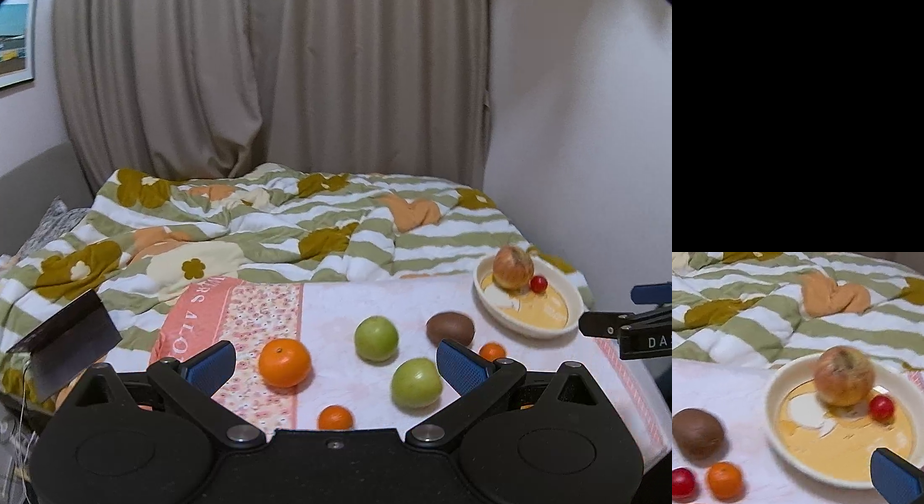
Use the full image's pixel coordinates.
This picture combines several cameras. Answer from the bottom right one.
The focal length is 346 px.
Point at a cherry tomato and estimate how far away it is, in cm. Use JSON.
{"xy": [881, 408], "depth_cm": 38.1}
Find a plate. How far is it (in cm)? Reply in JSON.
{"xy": [921, 404], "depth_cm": 38.2}
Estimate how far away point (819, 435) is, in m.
0.38
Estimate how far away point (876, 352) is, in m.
0.80
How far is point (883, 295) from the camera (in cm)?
100.5
